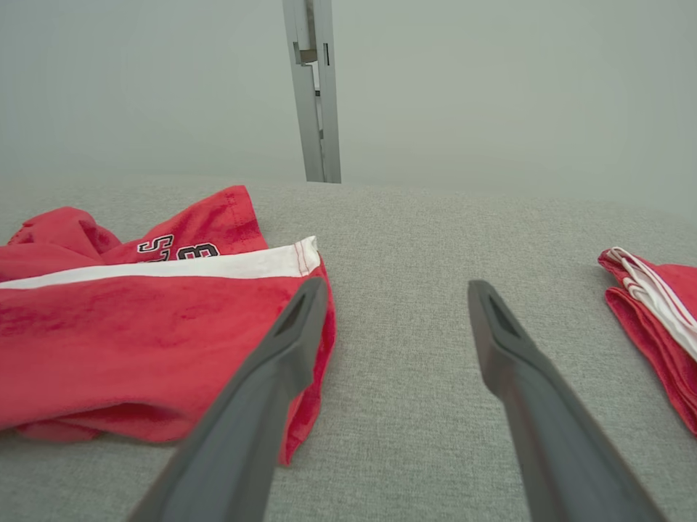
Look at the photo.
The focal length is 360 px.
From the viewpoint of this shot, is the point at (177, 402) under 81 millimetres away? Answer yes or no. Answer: No
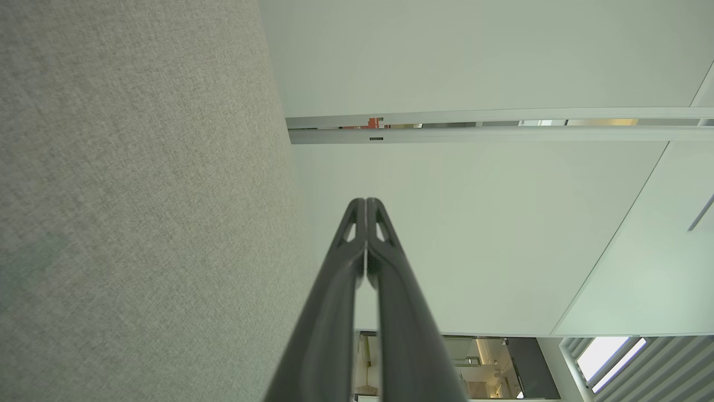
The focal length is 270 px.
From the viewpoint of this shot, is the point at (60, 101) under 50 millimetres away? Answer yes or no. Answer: No
